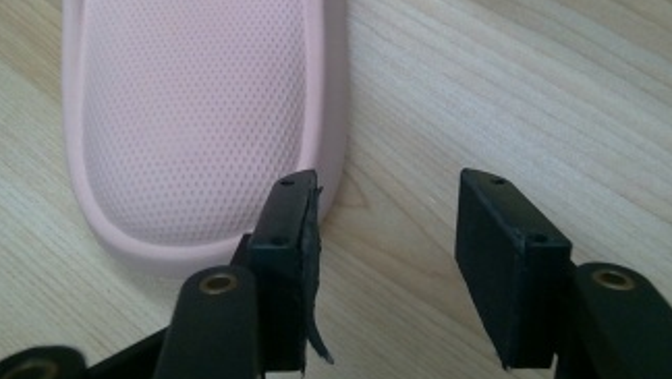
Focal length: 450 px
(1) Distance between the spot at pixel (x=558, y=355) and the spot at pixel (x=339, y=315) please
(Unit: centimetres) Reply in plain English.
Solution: The distance of the spot at pixel (x=558, y=355) from the spot at pixel (x=339, y=315) is about 8.5 centimetres.
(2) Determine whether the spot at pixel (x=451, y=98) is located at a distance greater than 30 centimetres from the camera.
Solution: no
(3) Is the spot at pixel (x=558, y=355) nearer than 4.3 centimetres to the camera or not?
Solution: no
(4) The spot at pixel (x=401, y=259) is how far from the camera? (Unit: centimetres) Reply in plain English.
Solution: Along the camera's viewing axis, the spot at pixel (x=401, y=259) is 15.1 centimetres out.
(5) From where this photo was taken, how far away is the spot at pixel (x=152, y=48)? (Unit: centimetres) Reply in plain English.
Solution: Along the camera's viewing axis, the spot at pixel (x=152, y=48) is 13.5 centimetres out.
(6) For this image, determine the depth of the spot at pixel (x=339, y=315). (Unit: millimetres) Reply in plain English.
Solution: The spot at pixel (x=339, y=315) lies at roughly 149 millimetres from the camera.
